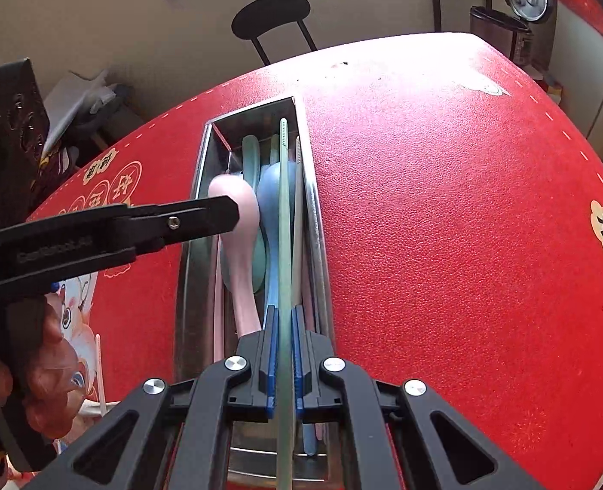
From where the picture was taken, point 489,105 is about 8.0 inches away.
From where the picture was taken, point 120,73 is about 29.3 inches away.
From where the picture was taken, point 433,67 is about 9.7 inches away.
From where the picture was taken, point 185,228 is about 4.4 inches away.
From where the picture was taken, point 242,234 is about 6.7 inches away.
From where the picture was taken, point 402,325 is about 6.0 inches away.
